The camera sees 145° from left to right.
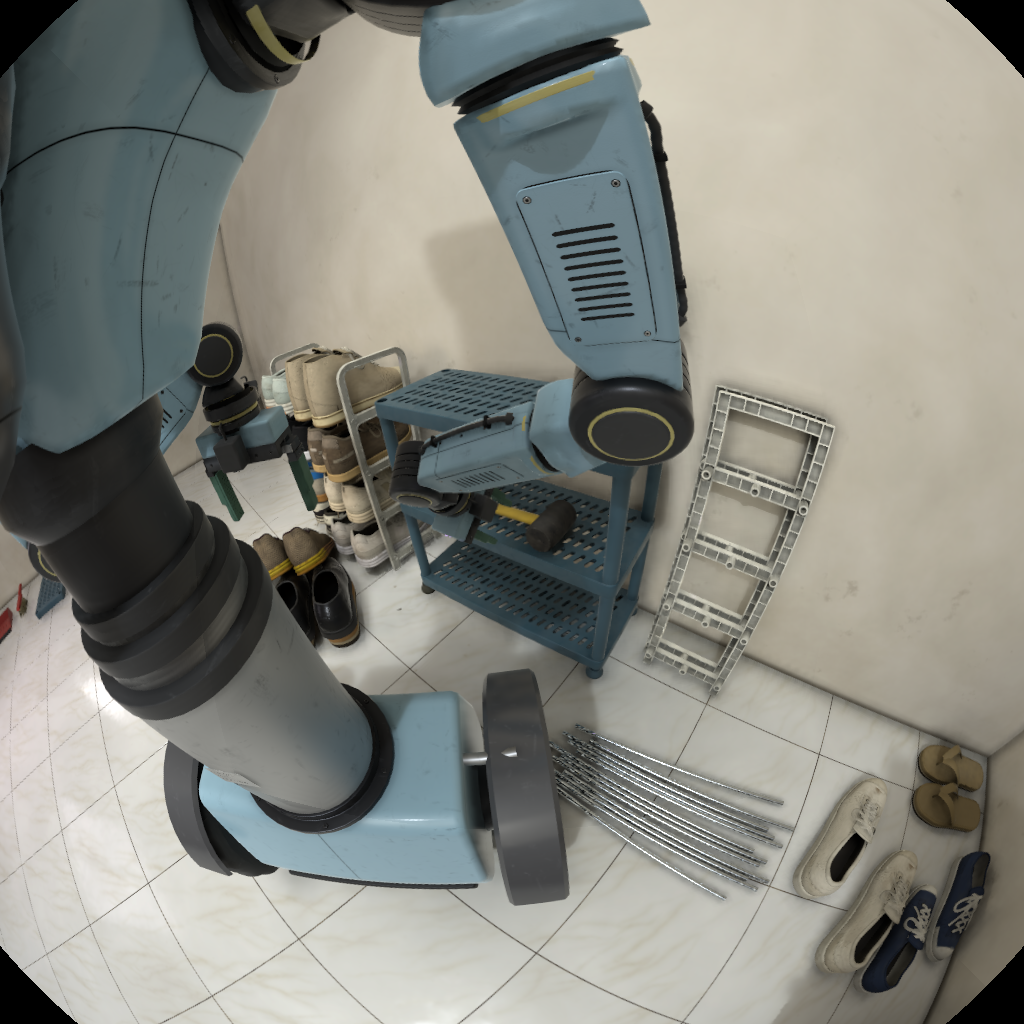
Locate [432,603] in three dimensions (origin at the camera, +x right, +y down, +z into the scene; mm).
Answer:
(-208, 240, 1028)

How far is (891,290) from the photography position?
311 millimetres

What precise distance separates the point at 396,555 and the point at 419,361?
21.42 inches

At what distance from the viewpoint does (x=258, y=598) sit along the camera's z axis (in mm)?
222

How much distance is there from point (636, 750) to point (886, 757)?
62.3cm

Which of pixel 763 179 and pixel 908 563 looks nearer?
pixel 763 179

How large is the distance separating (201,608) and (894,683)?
3.659ft

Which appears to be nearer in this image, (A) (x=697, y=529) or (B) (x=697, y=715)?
(A) (x=697, y=529)

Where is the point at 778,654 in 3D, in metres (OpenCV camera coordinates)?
(0.601, 0.322, 0.737)

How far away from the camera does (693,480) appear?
0.696 m

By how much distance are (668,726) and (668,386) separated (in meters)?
0.728

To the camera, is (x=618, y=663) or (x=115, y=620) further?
(x=618, y=663)

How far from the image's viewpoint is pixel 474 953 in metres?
0.373

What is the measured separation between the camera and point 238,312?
1.796m

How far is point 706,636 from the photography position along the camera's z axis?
33.86 inches

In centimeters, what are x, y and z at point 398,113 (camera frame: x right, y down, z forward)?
(-26.5, -93.2, 59.0)

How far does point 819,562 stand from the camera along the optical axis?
586 mm

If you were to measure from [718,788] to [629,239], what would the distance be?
85.1cm

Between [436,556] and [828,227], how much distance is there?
1184 mm

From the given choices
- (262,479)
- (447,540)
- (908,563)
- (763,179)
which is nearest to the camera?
(763,179)

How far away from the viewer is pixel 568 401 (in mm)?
323

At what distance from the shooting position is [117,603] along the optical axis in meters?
0.142

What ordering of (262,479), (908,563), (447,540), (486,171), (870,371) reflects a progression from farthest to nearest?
(262,479)
(447,540)
(908,563)
(870,371)
(486,171)
